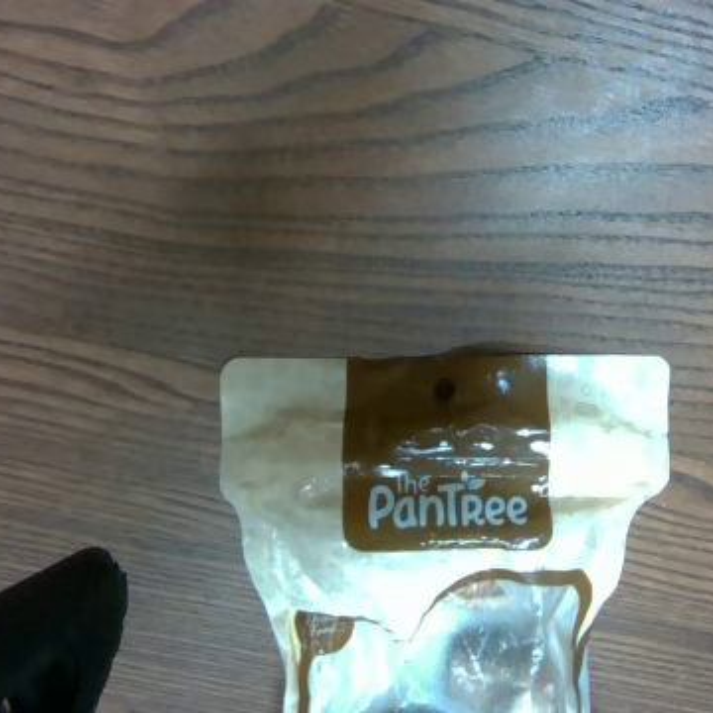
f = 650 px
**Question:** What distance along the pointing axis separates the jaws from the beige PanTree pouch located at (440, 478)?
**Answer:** Close to 4.1 inches.

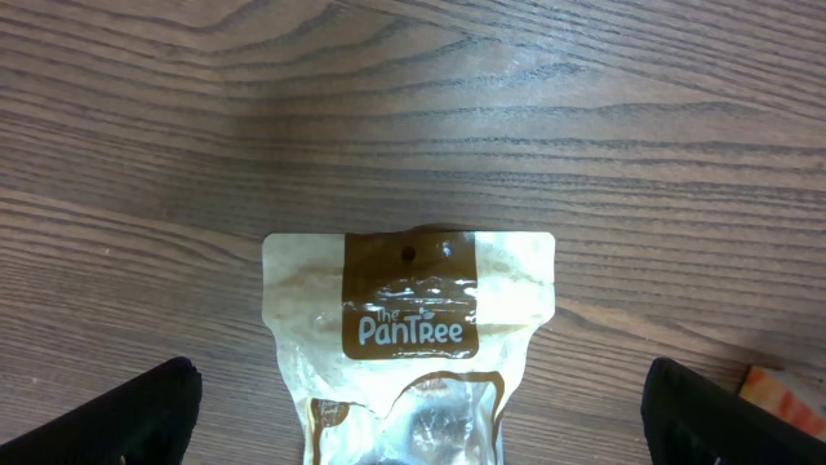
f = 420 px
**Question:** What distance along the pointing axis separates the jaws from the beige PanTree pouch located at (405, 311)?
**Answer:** Close to 4.1 inches.

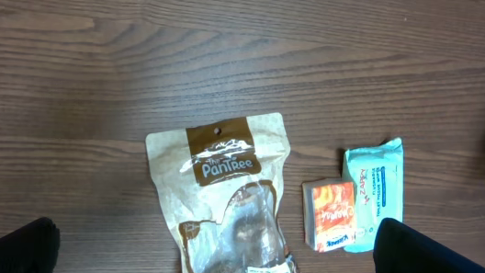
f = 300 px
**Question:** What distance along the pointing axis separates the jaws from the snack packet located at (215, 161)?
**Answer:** Close to 7.5 inches.

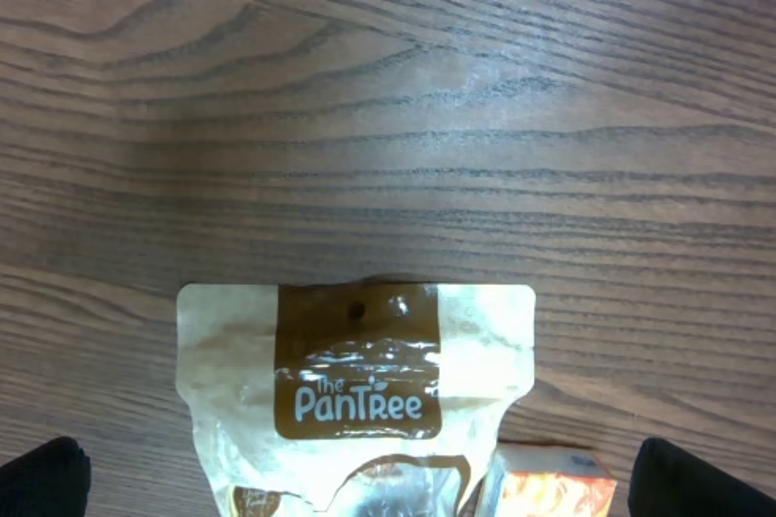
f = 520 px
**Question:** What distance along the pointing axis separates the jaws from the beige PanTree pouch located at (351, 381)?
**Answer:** Close to 4.0 inches.

